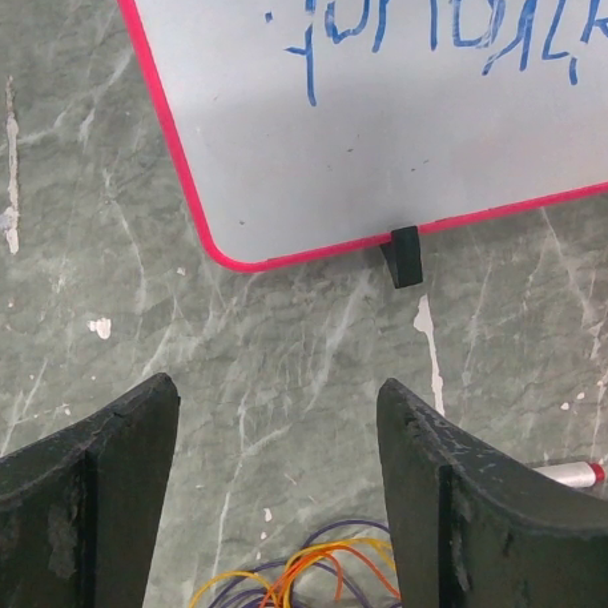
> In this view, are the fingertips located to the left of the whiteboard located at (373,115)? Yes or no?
Yes
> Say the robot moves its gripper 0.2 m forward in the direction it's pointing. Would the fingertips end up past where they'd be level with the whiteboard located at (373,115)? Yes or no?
Yes
